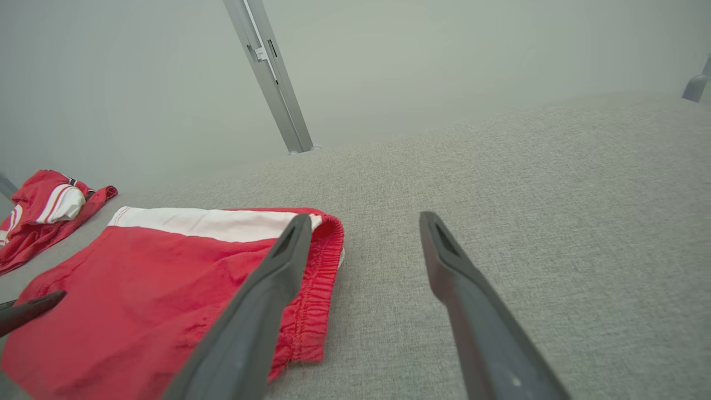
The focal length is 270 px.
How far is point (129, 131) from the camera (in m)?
0.726
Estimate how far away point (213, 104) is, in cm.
67.5
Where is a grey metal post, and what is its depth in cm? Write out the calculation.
Location: (280, 86)
Opposite edges: (257, 79), (285, 67)
Apparent size = √((285 − 257)² + (79 − 67)²) = 30 px
Actual size ≈ 7.2 cm
Distance = focal length × actual size / apparent size = 270 × 7.2 / 30 = 64.8 cm
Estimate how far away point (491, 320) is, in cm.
6.4
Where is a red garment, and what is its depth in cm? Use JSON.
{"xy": [151, 282], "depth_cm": 22.6}
